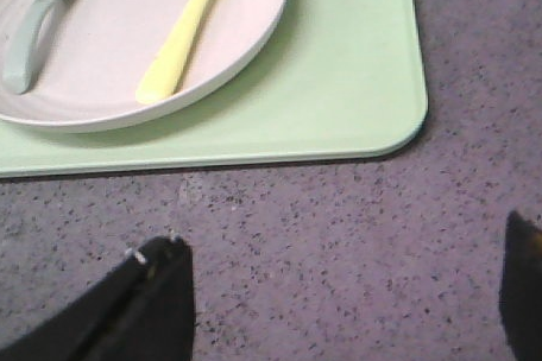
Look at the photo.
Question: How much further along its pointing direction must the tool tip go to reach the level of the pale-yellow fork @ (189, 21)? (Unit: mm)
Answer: 292

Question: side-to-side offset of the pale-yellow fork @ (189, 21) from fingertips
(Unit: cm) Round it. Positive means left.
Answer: +10

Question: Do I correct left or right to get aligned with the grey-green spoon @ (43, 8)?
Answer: left

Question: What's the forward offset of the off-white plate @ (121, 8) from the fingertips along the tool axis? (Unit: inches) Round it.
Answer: 13

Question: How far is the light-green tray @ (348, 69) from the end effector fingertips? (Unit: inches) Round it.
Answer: 10

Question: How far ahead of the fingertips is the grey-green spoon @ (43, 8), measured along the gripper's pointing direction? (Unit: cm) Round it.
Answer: 30

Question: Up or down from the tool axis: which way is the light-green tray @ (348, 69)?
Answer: down

